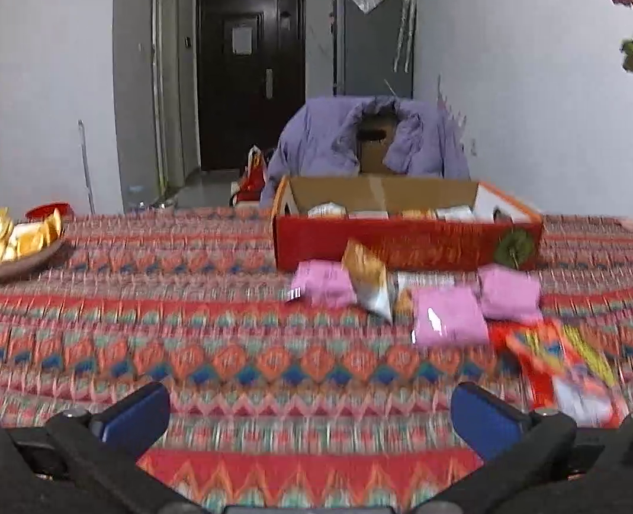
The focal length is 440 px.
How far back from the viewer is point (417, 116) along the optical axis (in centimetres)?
129.4

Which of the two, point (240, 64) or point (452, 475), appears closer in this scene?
point (452, 475)

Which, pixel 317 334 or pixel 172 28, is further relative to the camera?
pixel 172 28

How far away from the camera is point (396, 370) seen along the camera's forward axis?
13.46 inches

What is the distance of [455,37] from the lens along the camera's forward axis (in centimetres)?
207.1

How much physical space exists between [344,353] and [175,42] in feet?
14.152

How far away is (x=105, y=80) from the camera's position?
2.446 meters

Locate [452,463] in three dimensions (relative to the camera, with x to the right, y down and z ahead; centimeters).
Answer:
(8.6, 12.9, 24.7)

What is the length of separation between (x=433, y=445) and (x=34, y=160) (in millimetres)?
3200

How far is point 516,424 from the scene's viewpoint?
0.096 m

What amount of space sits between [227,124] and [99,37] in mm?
2435

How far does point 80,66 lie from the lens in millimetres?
2386

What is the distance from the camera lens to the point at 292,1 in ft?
13.914

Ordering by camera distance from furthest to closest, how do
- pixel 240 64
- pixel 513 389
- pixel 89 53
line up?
pixel 240 64 → pixel 89 53 → pixel 513 389

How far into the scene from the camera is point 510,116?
1576mm

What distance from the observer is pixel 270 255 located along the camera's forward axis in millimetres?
569

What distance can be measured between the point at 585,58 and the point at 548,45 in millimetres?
230

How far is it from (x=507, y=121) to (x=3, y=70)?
3114 millimetres

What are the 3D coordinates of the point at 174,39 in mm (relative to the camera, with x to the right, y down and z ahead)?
(-1359, -2117, 3773)

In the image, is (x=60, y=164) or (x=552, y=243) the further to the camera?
(x=60, y=164)

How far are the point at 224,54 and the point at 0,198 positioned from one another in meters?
2.833

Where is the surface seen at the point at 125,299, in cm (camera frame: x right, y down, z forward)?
(-20.7, 4.5, 44.8)

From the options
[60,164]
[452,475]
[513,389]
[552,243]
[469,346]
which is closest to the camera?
[452,475]
